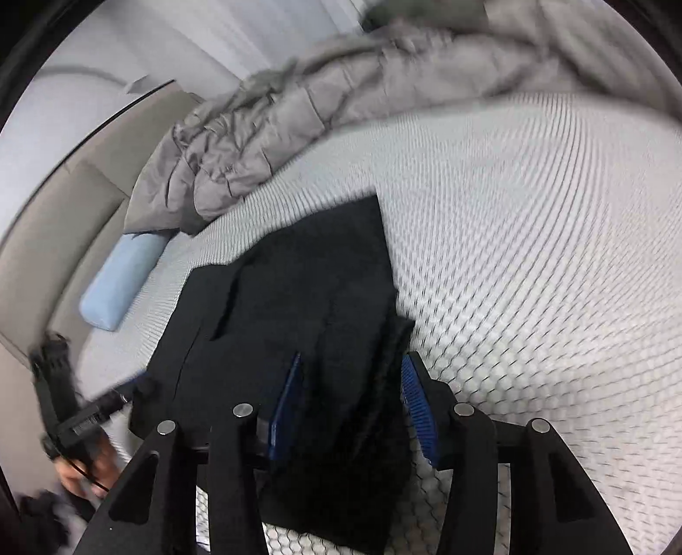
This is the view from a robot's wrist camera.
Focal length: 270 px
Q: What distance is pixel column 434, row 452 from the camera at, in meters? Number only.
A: 0.062
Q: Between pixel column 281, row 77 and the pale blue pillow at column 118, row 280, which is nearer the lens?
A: pixel column 281, row 77
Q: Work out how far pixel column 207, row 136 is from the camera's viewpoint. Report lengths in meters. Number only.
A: 0.726
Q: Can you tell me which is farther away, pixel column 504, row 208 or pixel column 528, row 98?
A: pixel column 528, row 98
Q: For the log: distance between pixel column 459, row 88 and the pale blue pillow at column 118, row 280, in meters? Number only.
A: 1.133
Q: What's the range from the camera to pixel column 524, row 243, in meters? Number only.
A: 0.178
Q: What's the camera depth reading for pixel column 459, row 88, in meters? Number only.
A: 0.352
